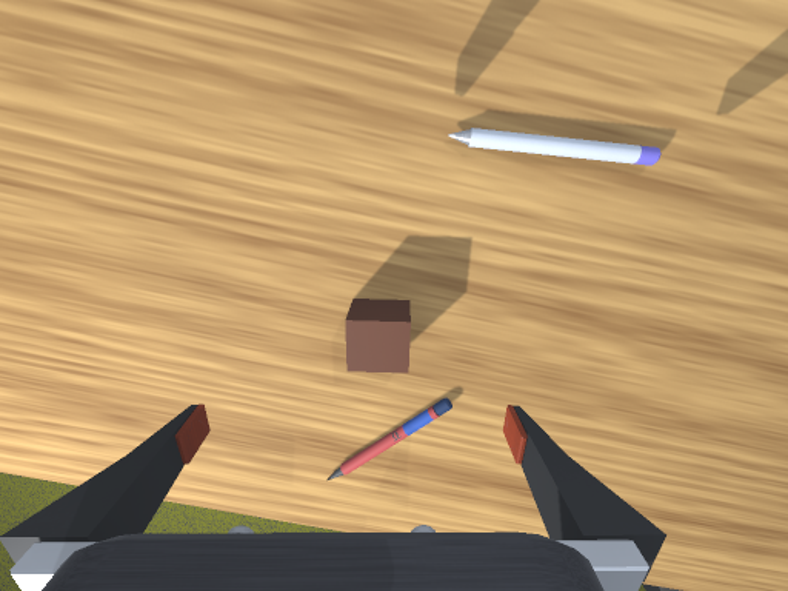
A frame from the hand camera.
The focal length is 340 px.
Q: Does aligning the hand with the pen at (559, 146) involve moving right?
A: yep
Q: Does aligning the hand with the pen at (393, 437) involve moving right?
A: yep
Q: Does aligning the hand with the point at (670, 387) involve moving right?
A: yep
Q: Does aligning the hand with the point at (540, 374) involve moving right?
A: yep
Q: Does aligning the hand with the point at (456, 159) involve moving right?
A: yep
